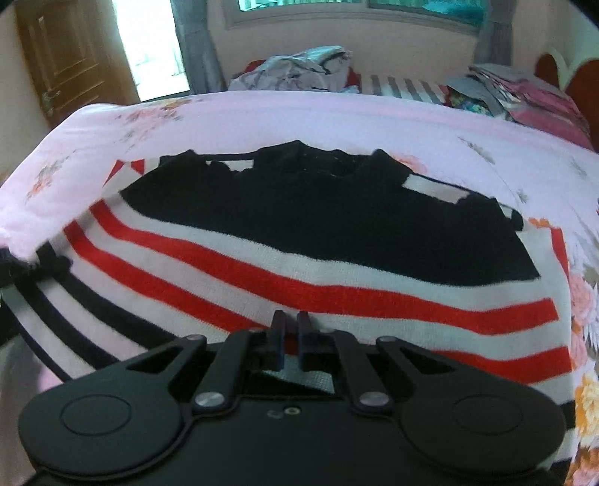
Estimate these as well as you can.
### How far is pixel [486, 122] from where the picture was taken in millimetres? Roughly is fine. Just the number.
334

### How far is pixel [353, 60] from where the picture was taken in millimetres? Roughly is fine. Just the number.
1368

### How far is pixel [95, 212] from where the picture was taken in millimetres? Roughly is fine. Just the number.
230

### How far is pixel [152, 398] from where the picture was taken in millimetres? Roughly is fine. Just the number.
52

